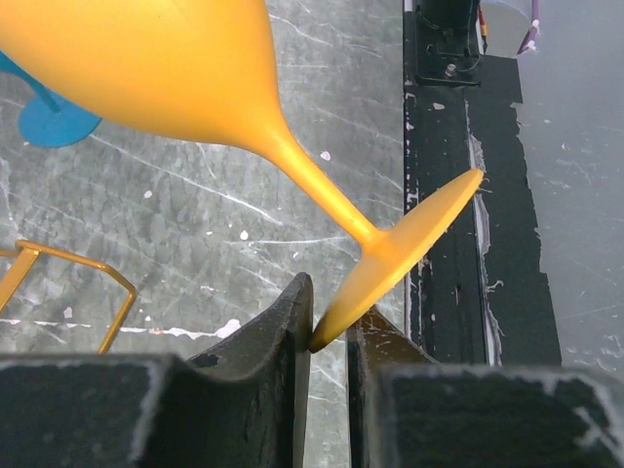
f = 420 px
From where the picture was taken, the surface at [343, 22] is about 47.3 cm away.
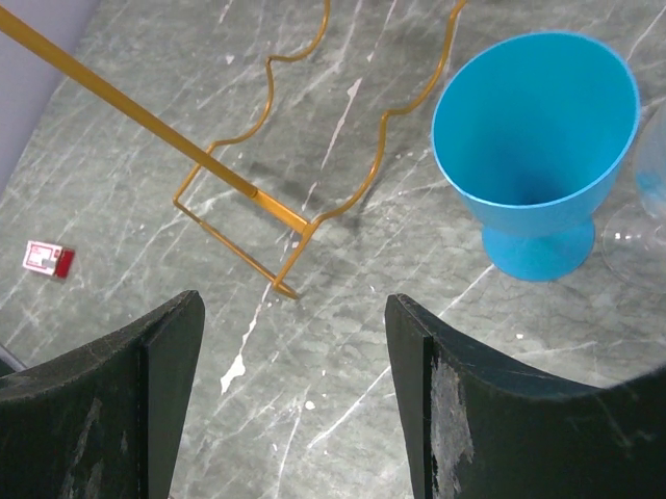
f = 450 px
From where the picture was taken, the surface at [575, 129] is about 24.1 cm away.
